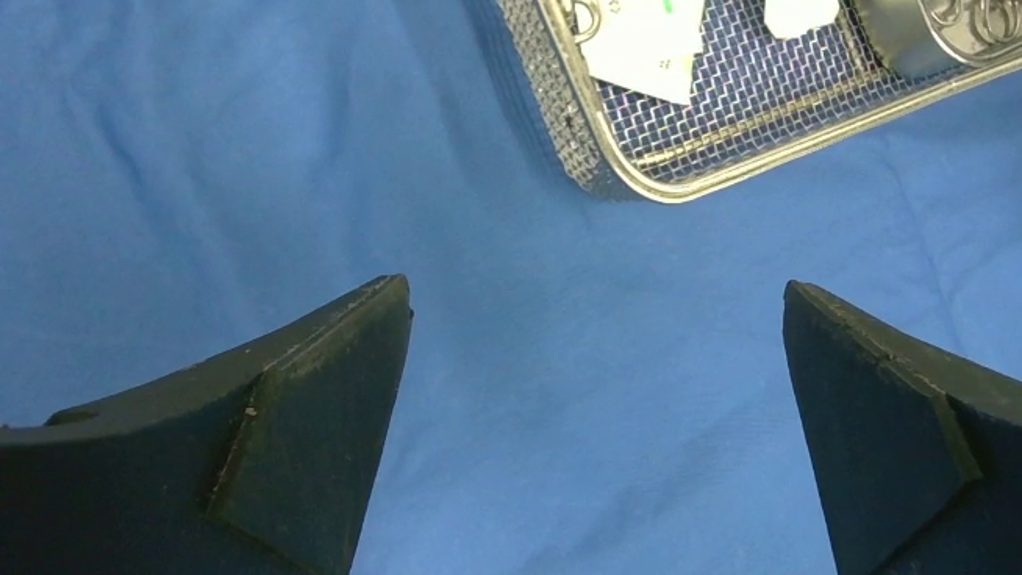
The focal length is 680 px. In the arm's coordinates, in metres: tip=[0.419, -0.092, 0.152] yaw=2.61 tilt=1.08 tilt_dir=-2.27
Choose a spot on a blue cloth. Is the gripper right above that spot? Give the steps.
Blue cloth: pixel (235, 144)
Spot straight below the gripper: (498, 316)
Gap right in the picture: about -0.099 m
Gap up in the picture: about 0.060 m
Picture right, in the arm's axes = (cos(yaw), sin(yaw)) = (cos(2.61), sin(2.61)) = (-0.862, 0.507)
Picture up, in the arm's axes = (-sin(yaw), cos(yaw)) = (-0.507, -0.862)
Move = gap right * picture right + gap up * picture up = -0.099 * (-0.862, 0.507) + 0.060 * (-0.507, -0.862) = (0.055, -0.102) m
New position = tip + move = (0.419, -0.092) + (0.055, -0.102) = (0.474, -0.194) m
Length of the move = sqrt(0.055^2 + (-0.102)^2) = 0.116 m
Lined up (within 0.02 m)? 0.116 >= 0.02, so no
